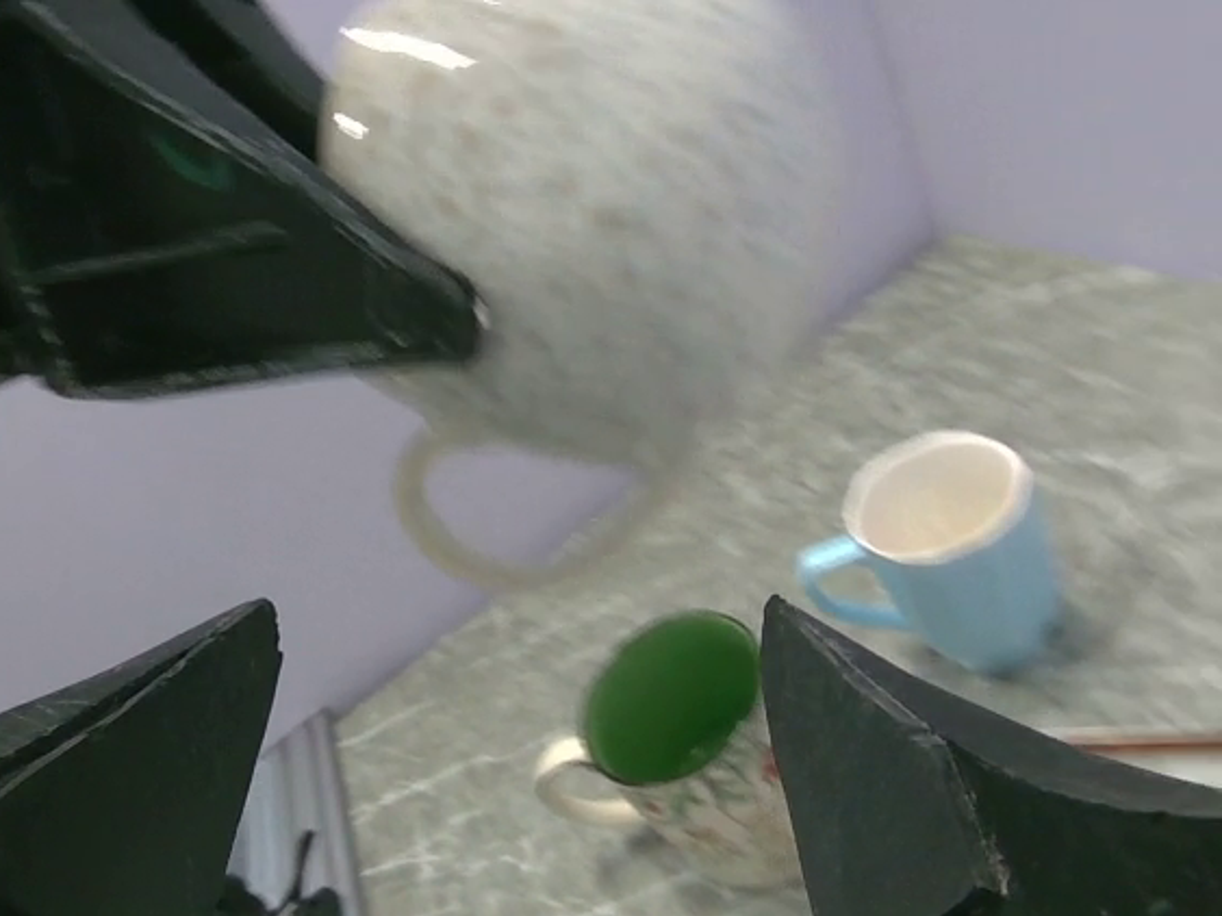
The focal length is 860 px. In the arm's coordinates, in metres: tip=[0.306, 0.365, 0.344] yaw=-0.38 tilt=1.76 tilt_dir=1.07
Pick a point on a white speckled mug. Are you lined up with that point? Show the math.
White speckled mug: at (591, 218)
Where the gripper would land if lowered straight down: below the picture
Gap right in the picture ~ 0.043 m
Gap up in the picture ~ 0.026 m
Picture right, in the arm's axes = (cos(yaw), sin(yaw)) = (cos(-0.38), sin(-0.38)) = (0.929, -0.371)
Picture up, in the arm's axes = (-sin(yaw), cos(yaw)) = (0.371, 0.929)
Move = gap right * picture right + gap up * picture up = 0.043 * (0.929, -0.371) + 0.026 * (0.371, 0.929) = (0.050, 0.008) m
Target = tip + move = (0.306, 0.365) + (0.050, 0.008) = (0.356, 0.373) m
Distance to move = sqrt(0.050**2 + 0.008**2) = 0.051 m
Lined up (within 0.02 m)? 0.051 >= 0.02, so no
